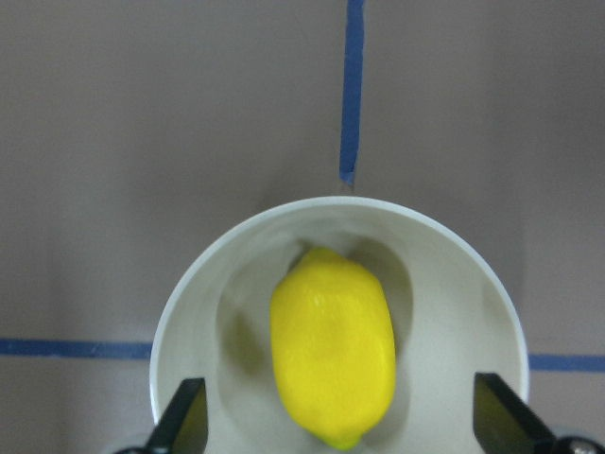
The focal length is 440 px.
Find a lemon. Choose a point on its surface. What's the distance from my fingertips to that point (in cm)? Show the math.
Where the fingertips would meet: at (336, 385), depth ≈ 16.0 cm
Lemon: at (333, 344), depth ≈ 18.6 cm
Ahead = object depth - fingertip depth = 18.6 - 16.0 = 2.6 cm
Right of the fingertips ≈ 0.0 cm
Down from the fingertips ≈ -0.8 cm
Straight-line distance = √(ahead² + right² + down²) = √(2.6² + 0.0² + (-0.8)²) = 2.7 cm
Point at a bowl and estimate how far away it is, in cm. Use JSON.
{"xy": [457, 326], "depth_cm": 20.7}
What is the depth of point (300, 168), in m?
0.240
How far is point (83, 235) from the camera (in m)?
0.243
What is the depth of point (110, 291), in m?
0.245
